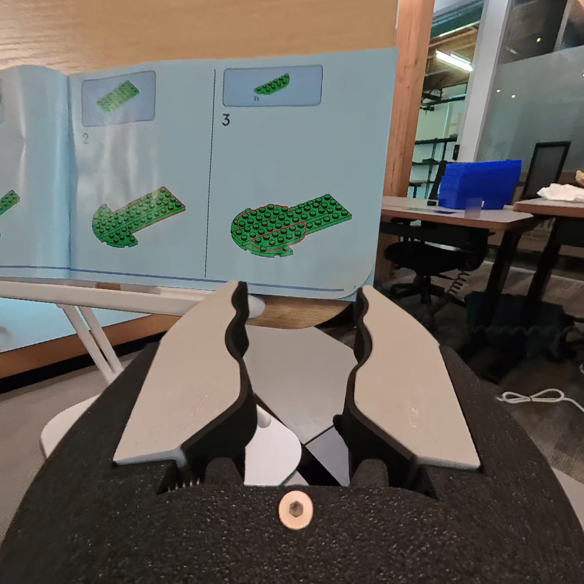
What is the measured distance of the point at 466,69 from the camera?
10.353 feet

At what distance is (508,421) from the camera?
65mm

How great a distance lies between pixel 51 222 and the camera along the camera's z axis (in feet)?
0.633

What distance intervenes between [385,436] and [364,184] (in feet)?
0.421

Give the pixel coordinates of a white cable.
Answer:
(542,400)

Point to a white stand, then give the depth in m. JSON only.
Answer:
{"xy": [75, 296], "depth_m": 0.184}

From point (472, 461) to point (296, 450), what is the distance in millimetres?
230

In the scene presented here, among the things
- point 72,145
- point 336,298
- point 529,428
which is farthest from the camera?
point 529,428

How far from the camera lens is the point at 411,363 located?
82 mm

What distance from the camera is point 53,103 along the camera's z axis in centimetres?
18.9

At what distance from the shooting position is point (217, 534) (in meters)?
0.044

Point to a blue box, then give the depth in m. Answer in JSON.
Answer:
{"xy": [478, 186], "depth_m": 1.495}

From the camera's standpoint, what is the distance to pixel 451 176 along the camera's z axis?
1573mm

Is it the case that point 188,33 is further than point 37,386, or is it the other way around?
point 37,386

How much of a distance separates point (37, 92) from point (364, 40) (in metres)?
0.191

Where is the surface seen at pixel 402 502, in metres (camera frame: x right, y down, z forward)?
(0.019, 0.036, 0.048)

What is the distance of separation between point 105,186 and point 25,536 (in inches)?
7.45

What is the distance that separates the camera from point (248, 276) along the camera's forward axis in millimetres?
168

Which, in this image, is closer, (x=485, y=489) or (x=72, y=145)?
(x=485, y=489)

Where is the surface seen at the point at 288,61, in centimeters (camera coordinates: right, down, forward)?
(-0.1, -11.9, 16.0)

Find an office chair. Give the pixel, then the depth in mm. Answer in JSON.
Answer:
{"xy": [425, 258], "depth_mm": 1929}
